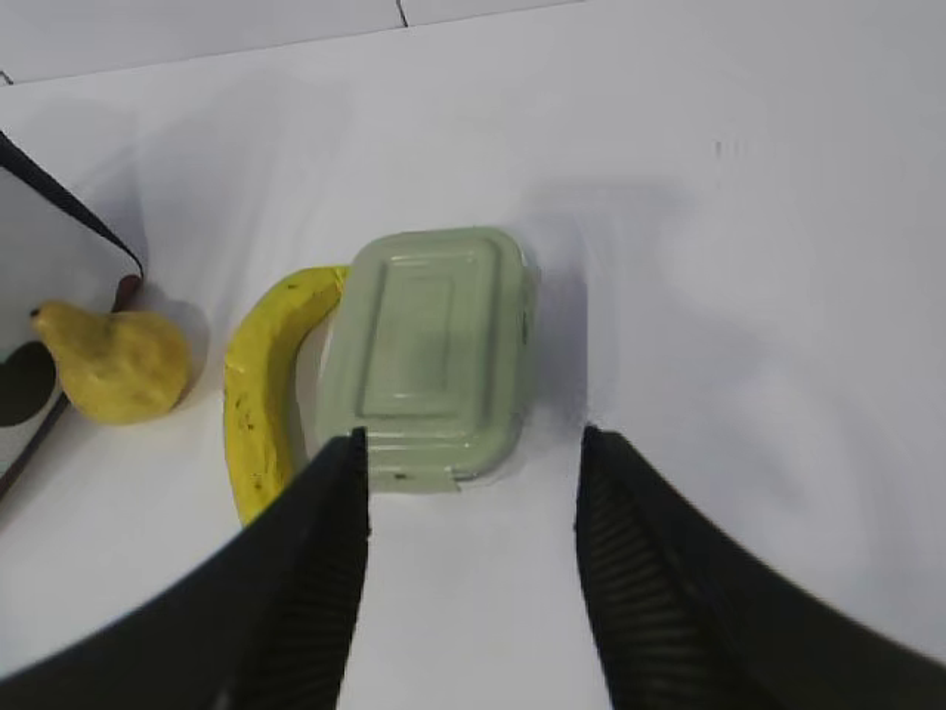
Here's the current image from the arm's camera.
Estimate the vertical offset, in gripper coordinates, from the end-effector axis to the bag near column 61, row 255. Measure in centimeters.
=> down: 7.6 centimeters
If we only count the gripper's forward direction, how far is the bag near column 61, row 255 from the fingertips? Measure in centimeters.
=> 34.7 centimeters
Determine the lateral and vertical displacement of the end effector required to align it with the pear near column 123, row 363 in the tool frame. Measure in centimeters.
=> left: 19.6 centimeters / down: 12.1 centimeters
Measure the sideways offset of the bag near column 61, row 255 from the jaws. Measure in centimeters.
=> left: 25.1 centimeters
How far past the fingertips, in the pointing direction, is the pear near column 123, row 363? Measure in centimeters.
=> 28.3 centimeters
